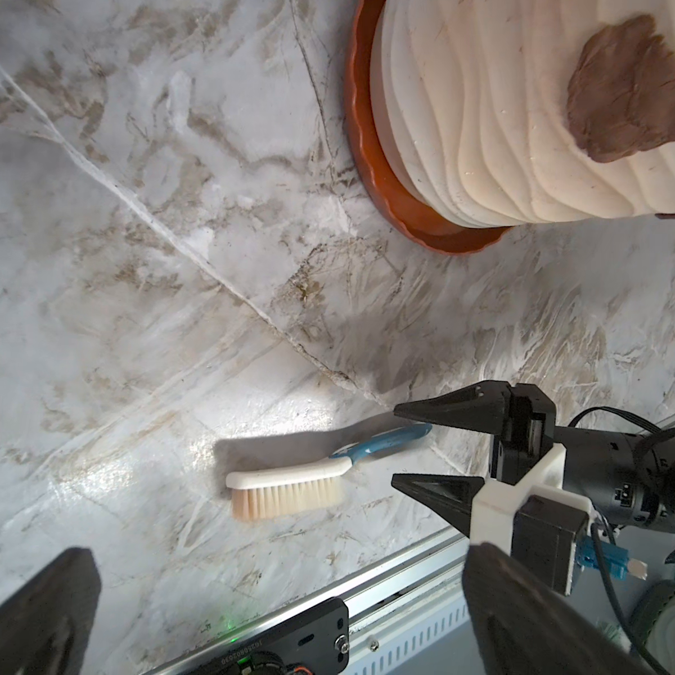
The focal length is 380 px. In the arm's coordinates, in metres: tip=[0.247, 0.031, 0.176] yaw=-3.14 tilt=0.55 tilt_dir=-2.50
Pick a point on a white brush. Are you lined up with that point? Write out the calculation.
White brush: at (273, 493)
Where the gripper would land: (166, 398)
Gap right in the picture ≈ 0.075 m
Gap up in the picture ≈ -0.078 m
Picture right, in the arm's axes = (cos(yaw), sin(yaw)) = (cos(-3.14), sin(-3.14)) = (-1.000, -0.002)
Picture up, in the arm's axes = (-sin(yaw), cos(yaw)) = (0.002, -1.000)
Move = gap right × picture right + gap up × picture up = 0.075 × (-1.000, -0.002) + (-0.078) × (0.002, -1.000) = (-0.075, 0.078) m
Target = tip + move = (0.247, 0.031) + (-0.075, 0.078) = (0.172, 0.109) m
Length of the move = √((-0.075)² + 0.078²) = 0.108 m
Lined up (within 0.02 m)? 0.108 ≥ 0.02, so no
